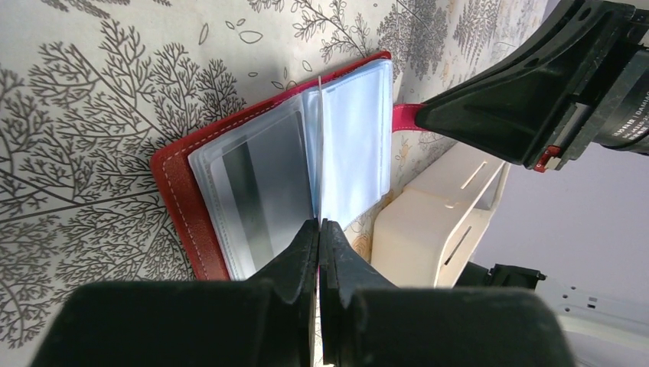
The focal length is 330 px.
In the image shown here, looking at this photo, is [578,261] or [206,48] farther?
[578,261]

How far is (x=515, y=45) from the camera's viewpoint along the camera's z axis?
52.7 centimetres

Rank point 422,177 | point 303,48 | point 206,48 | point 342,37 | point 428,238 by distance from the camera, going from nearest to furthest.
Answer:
point 206,48 → point 303,48 → point 342,37 → point 428,238 → point 422,177

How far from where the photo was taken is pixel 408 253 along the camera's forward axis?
0.822 feet

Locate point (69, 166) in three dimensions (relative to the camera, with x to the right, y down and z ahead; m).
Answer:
(-0.072, -0.006, 0.092)

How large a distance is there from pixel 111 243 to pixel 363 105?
0.136 m

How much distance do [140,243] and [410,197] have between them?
8.71 inches

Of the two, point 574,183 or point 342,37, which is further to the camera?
point 574,183

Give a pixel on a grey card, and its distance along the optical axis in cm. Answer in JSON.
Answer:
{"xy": [260, 191], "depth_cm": 14.2}

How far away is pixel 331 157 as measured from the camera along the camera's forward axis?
0.178m

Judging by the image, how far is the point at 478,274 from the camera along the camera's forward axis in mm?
537

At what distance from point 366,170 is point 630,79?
0.149 metres

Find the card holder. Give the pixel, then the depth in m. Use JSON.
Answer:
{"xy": [180, 202], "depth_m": 0.113}

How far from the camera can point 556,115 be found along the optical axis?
19.7cm

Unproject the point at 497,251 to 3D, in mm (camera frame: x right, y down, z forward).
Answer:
(434, 165, 830)

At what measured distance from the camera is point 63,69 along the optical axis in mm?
84

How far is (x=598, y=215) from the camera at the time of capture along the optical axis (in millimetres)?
690

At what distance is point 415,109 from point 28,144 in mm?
216

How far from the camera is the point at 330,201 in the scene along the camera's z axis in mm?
189
